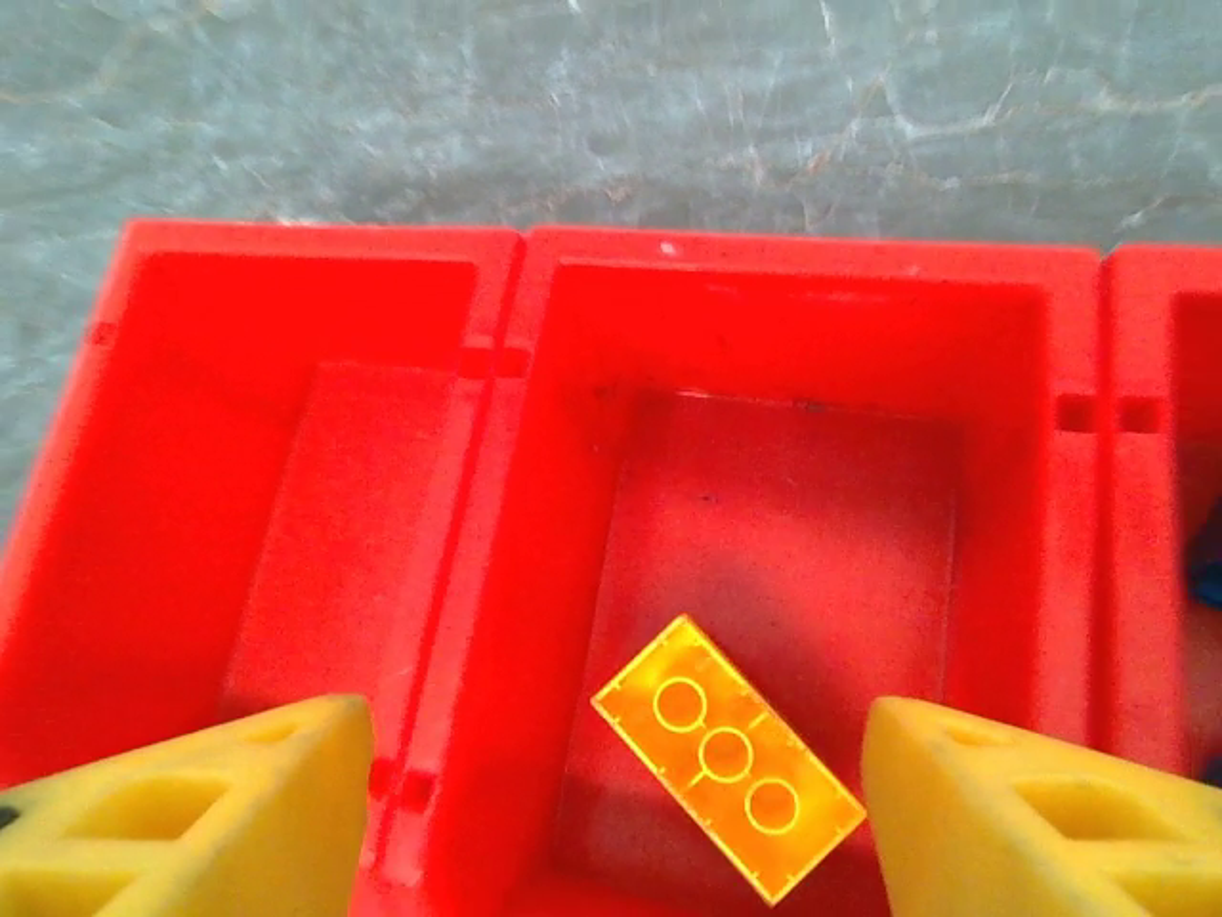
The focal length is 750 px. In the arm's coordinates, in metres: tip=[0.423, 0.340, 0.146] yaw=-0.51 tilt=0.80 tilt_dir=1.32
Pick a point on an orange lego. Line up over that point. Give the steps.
Orange lego: at (728, 755)
Where the gripper would land: (724, 713)
Gap right in the picture ≈ 0.001 m
Gap up in the picture ≈ -0.010 m
Picture right, in the arm's axes = (cos(yaw), sin(yaw)) = (cos(-0.51), sin(-0.51)) = (0.873, -0.488)
Picture up, in the arm's axes = (-sin(yaw), cos(yaw)) = (0.488, 0.873)
Move = gap right × picture right + gap up × picture up = 0.001 × (0.873, -0.488) + (-0.010) × (0.488, 0.873) = (-0.004, -0.009) m
Target = tip + move = (0.423, 0.340) + (-0.004, -0.009) = (0.419, 0.331) m
Distance to move = √((-0.004)² + (-0.009)²) = 0.010 m
Lined up before the move (within 0.02 m)? 0.010 < 0.02, so yes
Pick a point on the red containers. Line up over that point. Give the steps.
Red containers: at (510, 245)
Where the gripper would land: (724, 713)
Gap right in the picture ≈ -0.038 m
Gap up in the picture ≈ 0.104 m
Picture right, in the arm's axes = (cos(yaw), sin(yaw)) = (cos(-0.51), sin(-0.51)) = (0.873, -0.488)
Picture up, in the arm's axes = (-sin(yaw), cos(yaw)) = (0.488, 0.873)
Move = gap right × picture right + gap up × picture up = -0.038 × (0.873, -0.488) + 0.104 × (0.488, 0.873) = (0.018, 0.109) m
Target = tip + move = (0.423, 0.340) + (0.018, 0.109) = (0.441, 0.449) m
Distance to move = √(0.018² + 0.109²) = 0.110 m
Lined up before the move (within 0.02 m)? 0.110 ≥ 0.02, so no
